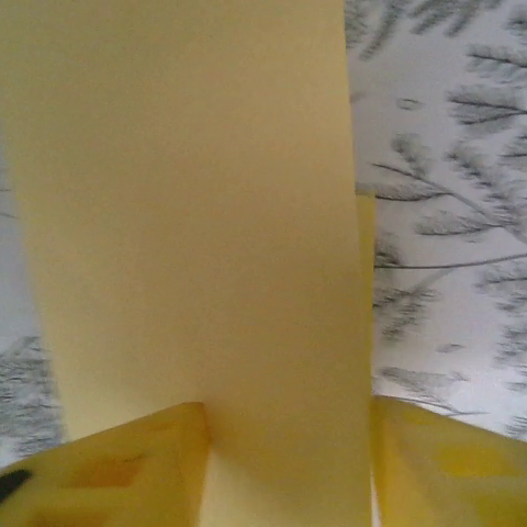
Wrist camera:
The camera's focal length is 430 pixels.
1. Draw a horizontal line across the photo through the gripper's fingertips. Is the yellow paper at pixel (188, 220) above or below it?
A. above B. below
A
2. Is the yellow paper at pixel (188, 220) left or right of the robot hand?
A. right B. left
B
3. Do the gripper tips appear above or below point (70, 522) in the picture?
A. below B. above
B
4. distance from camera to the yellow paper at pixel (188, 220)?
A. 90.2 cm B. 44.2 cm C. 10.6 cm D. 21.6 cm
C
